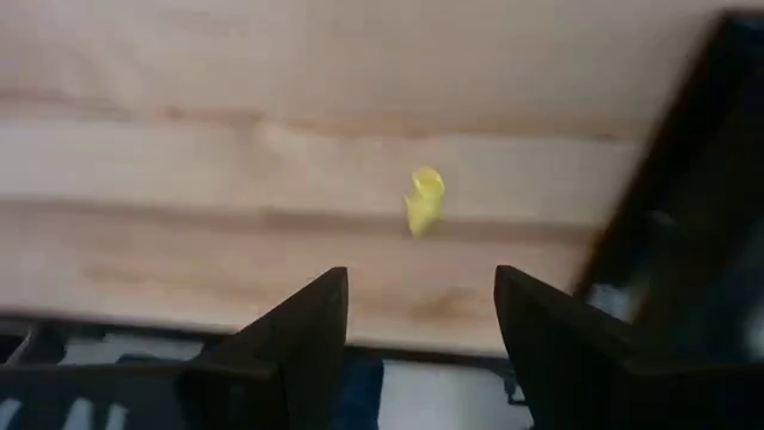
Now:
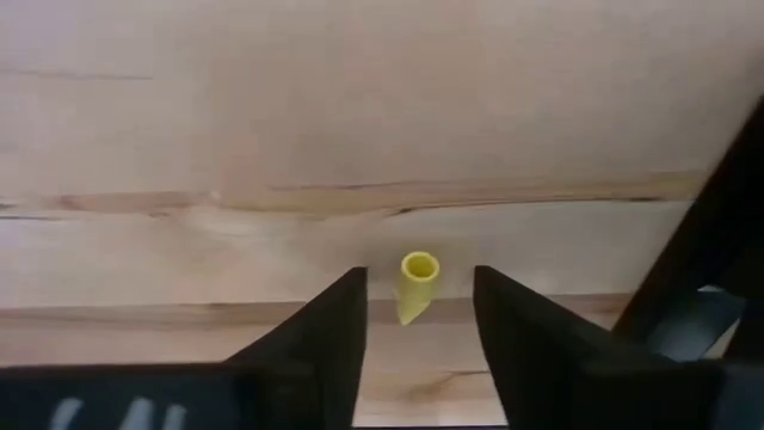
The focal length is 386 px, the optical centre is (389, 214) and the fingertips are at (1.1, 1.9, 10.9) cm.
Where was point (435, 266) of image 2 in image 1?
[440, 183]
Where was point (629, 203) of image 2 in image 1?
[595, 140]
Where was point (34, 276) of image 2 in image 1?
[134, 174]
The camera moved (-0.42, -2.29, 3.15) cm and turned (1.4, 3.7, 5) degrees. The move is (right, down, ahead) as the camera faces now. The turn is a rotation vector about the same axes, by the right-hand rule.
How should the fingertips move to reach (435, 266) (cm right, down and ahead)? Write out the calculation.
Match in image 1: (440, 183)
Lens distortion: small
With the camera's turn undone = (440, 183) rotated by (-1.4, -3.7, -5) degrees = (412, 189)
Parallax in y = 189 - 266 = -77 px
Pixels from centre = 189 - 214 = -25 px
Depth = (focal length * move down - pixels from centre * move ahead) / parallax = (386 * (-2.29) - (-25) * 3.15) / (-77) = (-883.94 - (-78.75)) / (-77) = -805.19 / (-77) = 10.5 cm
Right of the camera = (x - centre x) * depth / focal length = (435 - 389) * 10.5 / 386 = 1.3 cm
Down from the camera = (y - centre y) * depth / focal length = (266 - 214) * 10.5 / 386 = 1.4 cm
From the fingertips = (right, down, depth) - fingertips = (1.3, 1.4, 10.5) - (1.1, 1.9, 10.9) = (0.2, -0.5, -0.4) cm
Between the fingers? yes
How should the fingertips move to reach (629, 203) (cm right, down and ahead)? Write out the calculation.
Match in image 1: (595, 140)
Lens distortion: small
With the camera's turn undone = (595, 140) rotated by (-1.4, -3.7, -5) degrees = (557, 136)
Parallax in x = 557 - 629 = -72 px
Pixels from centre = 557 - 389 = 168 px
Depth = (focal length * move right - pixels from centre * move ahead) / parallax = (386 * (-0.42) - 168 * 3.15) / (-72) = (-162.12 - 529.2) / (-72) = -691.32 / (-72) = 9.6 cm
Right of the camera = (x - centre x) * depth / focal length = (629 - 389) * 9.6 / 386 = 6.0 cm
Down from the camera = (y - centre y) * depth / focal length = (203 - 214) * 9.6 / 386 = -0.3 cm
From the fingertips = (right, down, depth) - fingertips = (6.0, -0.3, 9.6) - (1.1, 1.9, 10.9) = (4.9, -2.2, -1.3) cm
Between the fingers? no
